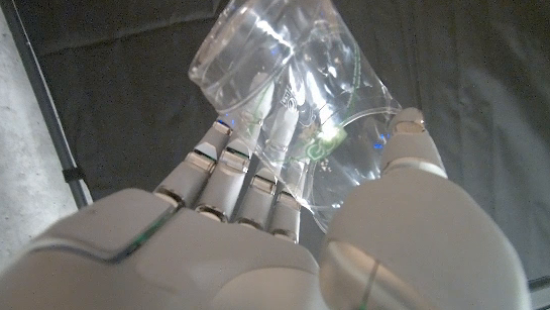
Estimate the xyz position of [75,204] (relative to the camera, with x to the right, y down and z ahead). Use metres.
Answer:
(-0.433, 0.100, 0.479)

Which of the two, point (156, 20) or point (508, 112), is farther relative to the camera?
point (508, 112)

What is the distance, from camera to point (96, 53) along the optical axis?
46.5cm

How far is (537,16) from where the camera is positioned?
1.822 feet

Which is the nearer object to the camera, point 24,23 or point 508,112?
point 24,23

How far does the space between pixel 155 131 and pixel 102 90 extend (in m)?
0.13

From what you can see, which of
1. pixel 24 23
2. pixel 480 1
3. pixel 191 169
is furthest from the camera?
pixel 480 1

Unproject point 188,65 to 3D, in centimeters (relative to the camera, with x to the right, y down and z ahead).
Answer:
(-18.1, -17.2, 48.2)

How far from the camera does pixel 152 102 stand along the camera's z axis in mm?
479

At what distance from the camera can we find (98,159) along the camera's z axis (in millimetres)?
476

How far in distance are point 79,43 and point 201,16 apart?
0.25m

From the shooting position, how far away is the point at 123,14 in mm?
468

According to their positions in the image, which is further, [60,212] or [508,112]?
[508,112]

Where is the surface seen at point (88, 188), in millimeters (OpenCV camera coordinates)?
(-402, 67, 478)

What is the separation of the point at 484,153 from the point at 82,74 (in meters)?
0.93

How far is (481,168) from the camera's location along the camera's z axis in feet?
1.84

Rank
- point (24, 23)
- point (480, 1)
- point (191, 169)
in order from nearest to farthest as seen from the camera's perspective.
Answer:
point (191, 169) < point (24, 23) < point (480, 1)

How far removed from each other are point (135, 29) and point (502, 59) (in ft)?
2.70

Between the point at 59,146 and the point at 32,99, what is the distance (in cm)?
9.4

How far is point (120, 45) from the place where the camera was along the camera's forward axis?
1.540ft

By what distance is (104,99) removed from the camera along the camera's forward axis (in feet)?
1.54

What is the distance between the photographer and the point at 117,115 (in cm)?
47.4

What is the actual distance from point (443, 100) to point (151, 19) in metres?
0.66
